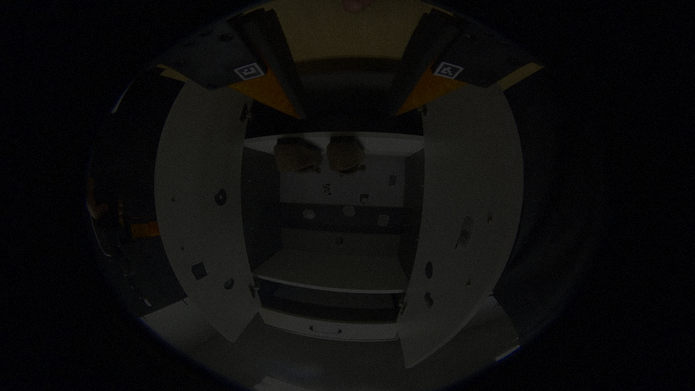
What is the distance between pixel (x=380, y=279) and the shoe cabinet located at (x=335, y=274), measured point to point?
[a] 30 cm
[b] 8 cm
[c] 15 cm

[c] 15 cm

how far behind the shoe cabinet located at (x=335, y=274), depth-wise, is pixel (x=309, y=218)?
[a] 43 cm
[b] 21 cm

[b] 21 cm

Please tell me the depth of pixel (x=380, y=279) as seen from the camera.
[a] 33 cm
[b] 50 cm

[b] 50 cm

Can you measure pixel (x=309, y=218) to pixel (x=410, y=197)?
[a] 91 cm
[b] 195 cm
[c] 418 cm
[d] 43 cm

[d] 43 cm

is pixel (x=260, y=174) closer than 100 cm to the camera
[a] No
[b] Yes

[b] Yes

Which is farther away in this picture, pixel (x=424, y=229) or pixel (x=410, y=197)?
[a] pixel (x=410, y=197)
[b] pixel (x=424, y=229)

[a] pixel (x=410, y=197)

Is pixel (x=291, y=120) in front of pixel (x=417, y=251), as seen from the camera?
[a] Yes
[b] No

[b] No

